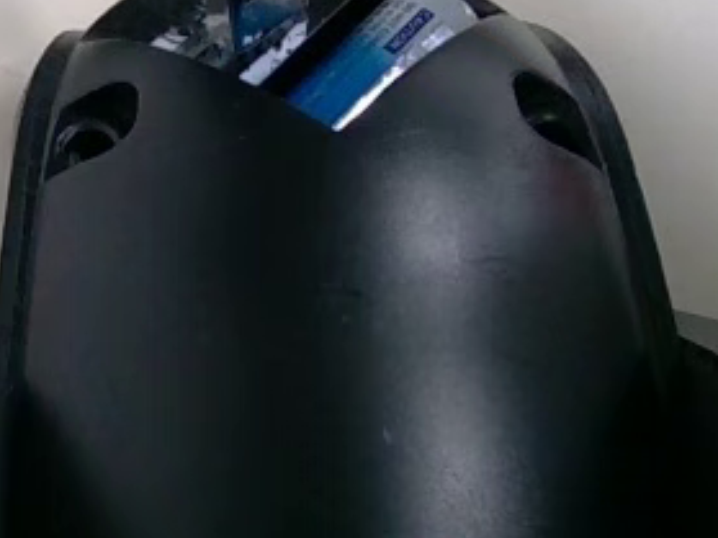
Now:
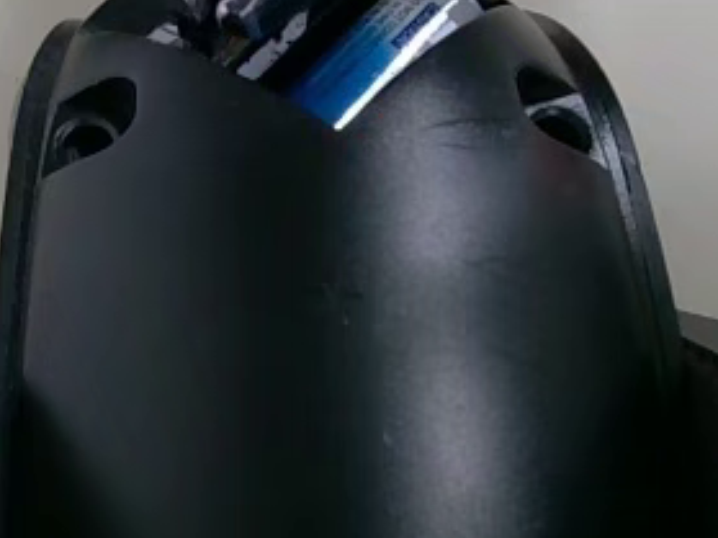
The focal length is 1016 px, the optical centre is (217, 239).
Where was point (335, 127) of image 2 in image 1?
moved
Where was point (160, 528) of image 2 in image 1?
[159, 526]
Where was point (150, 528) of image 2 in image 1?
[149, 525]
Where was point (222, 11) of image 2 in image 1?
moved
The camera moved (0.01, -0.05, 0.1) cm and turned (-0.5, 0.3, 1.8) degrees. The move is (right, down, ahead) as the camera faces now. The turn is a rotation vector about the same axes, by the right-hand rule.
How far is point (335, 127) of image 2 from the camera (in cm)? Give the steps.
In image 1: it moved, so can't triangulate
Estimated depth: about 8.9 cm
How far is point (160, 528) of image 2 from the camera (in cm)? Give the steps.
In image 1: (159, 526)
Lens distortion: small
With the camera's turn undone = (159, 526) rotated by (0.5, -0.3, -1.8) degrees = (163, 518)
Disparity in y = 518 - 528 = -10 px
Pixels from centre = 518 - 239 = 279 px
Depth = (focal length * move down - pixels from centre * move ahead) / disparity = (1016 * (-0.05) - 279 * 0.1) / (-10) = (-50.8 - 27.9) / (-10) = -78.7 / (-10) = 7.9 cm
